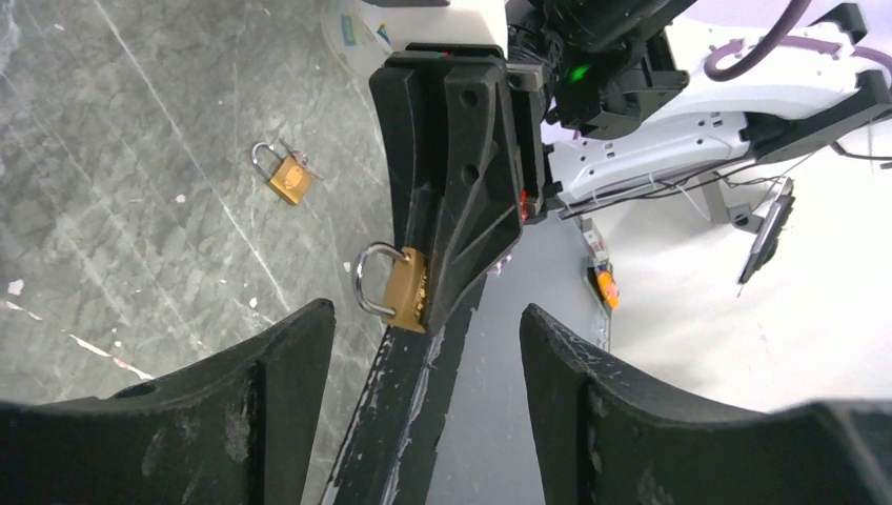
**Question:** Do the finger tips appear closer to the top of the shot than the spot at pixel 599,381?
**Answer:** yes

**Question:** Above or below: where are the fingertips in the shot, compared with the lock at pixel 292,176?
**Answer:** below

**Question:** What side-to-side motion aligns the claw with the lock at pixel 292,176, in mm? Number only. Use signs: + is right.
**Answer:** -133

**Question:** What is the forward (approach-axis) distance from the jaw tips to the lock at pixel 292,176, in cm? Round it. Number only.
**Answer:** 23

